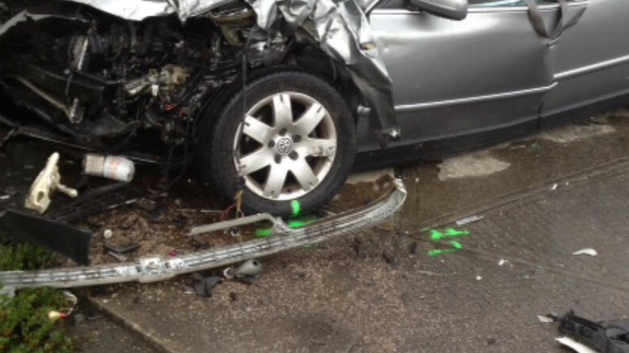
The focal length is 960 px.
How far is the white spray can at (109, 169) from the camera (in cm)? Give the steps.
Edges: (83, 163), (135, 171)
Real size ≈ 24.0 cm
Size in the image = √((135 - 83)² + (171 - 163)²) = 53 px
Distance from the camera = focal length · real size / size in the image = 960 · 24.0 / 53 = 434.7 cm
